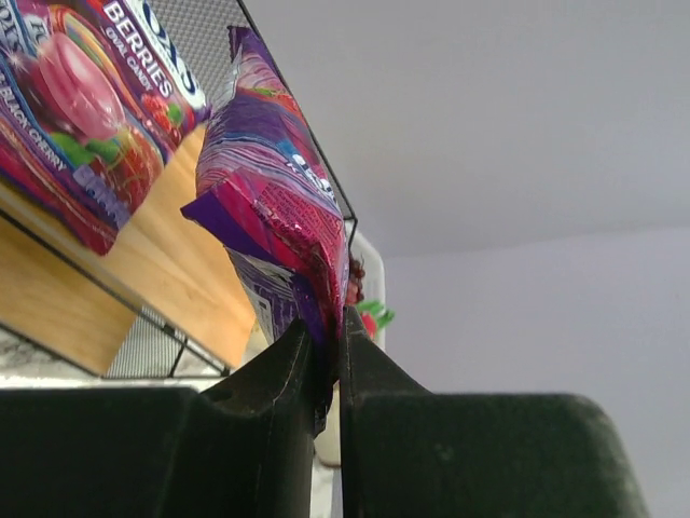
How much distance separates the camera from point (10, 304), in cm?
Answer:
33.1
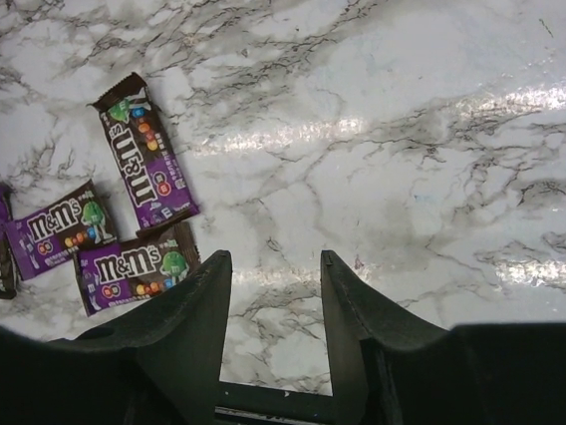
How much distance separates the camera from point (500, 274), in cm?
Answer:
25.5
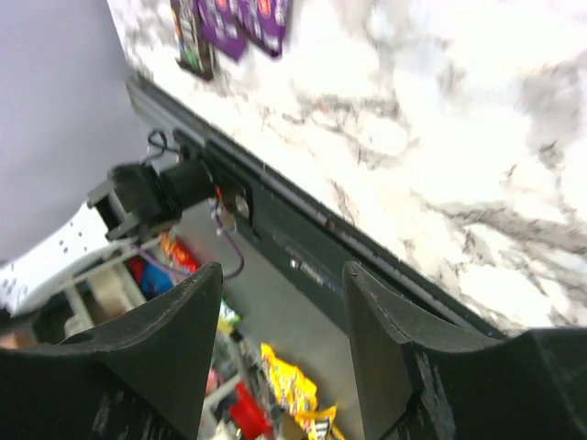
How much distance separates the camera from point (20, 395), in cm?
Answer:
4.5
